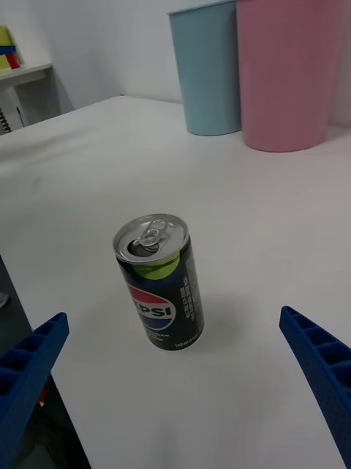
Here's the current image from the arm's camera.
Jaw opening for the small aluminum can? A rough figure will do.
Approx. 5 cm

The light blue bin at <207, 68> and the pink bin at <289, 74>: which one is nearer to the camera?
The pink bin

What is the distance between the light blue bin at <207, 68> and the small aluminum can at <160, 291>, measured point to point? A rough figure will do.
Approx. 49 cm

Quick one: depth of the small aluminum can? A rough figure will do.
Approx. 19 cm

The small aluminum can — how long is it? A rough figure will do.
Approx. 11 cm

